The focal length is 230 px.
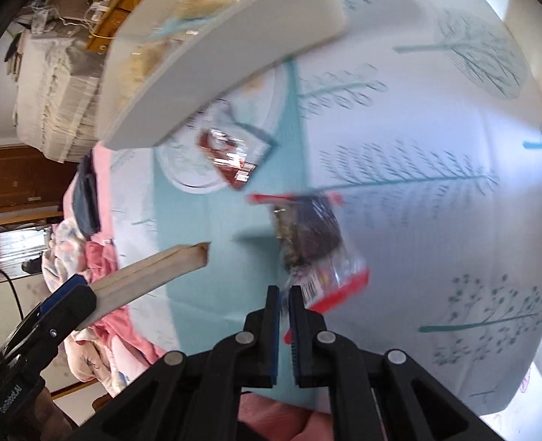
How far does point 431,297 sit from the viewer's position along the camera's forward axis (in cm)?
14.1

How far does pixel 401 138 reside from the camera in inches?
5.68

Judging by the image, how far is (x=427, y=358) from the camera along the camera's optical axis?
140 millimetres

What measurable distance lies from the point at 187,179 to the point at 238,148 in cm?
8.5

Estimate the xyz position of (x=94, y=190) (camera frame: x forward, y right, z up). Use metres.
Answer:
(0.808, -0.803, 0.146)

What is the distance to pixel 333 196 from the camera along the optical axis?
177mm

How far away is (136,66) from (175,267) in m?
0.24

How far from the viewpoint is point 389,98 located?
14.4 cm

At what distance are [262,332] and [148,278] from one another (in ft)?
0.33

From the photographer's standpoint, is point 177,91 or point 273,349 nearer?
point 273,349

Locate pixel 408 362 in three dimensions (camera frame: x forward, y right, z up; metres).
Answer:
(0.057, 0.047, -0.048)

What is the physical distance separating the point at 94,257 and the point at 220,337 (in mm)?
751

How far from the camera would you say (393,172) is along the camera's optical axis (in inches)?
5.95

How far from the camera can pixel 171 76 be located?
0.515 ft

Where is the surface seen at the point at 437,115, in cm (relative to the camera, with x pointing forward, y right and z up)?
(12.6, 12.4, 8.2)

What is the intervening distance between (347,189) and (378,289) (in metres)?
0.08

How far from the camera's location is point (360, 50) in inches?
5.84

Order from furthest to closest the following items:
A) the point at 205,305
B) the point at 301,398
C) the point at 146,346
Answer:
the point at 146,346 → the point at 205,305 → the point at 301,398

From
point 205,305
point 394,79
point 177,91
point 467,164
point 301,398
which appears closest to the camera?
point 467,164

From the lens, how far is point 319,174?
182 millimetres

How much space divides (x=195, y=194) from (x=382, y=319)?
23.4 centimetres

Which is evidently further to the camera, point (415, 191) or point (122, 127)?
point (122, 127)

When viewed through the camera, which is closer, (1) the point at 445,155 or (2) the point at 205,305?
(1) the point at 445,155
